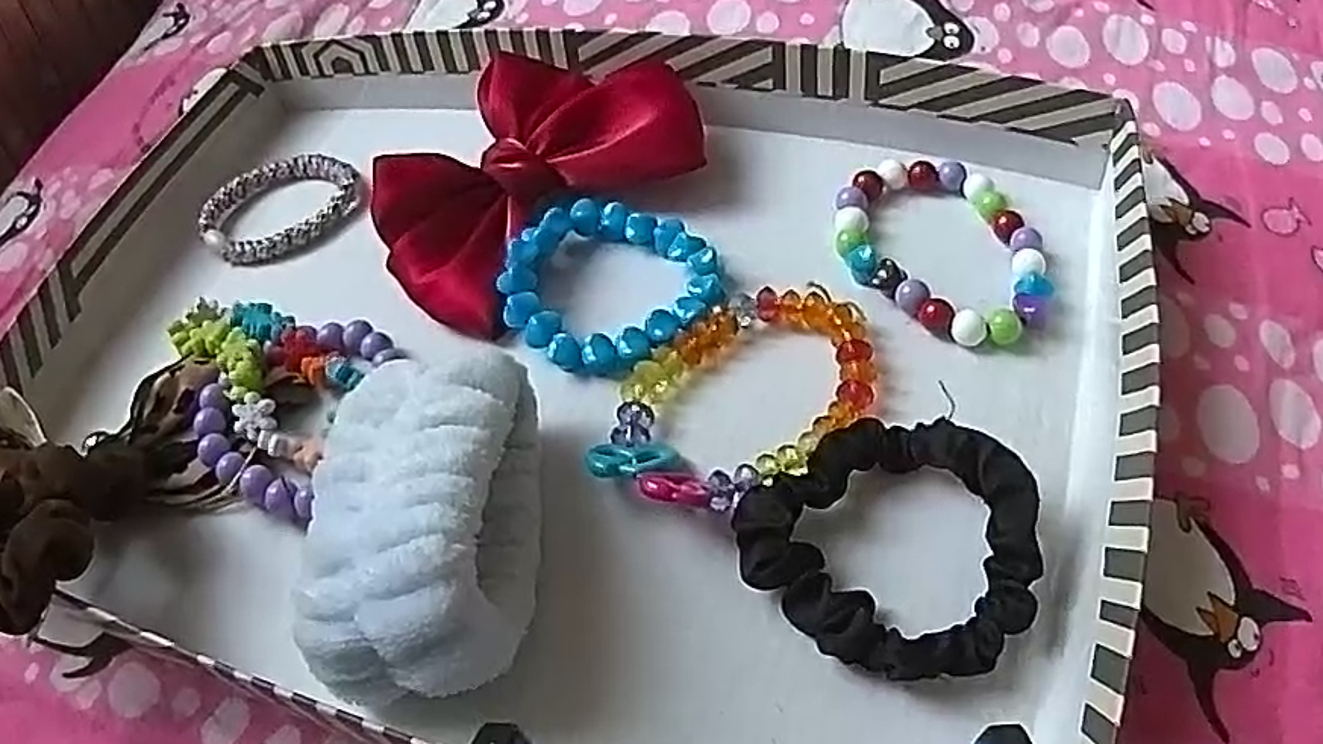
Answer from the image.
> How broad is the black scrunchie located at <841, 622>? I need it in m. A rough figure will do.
0.06 m
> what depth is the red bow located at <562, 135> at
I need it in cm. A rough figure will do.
27 cm
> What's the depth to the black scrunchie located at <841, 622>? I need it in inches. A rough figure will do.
8 in
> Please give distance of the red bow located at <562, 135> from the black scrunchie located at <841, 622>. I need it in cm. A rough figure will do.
18 cm
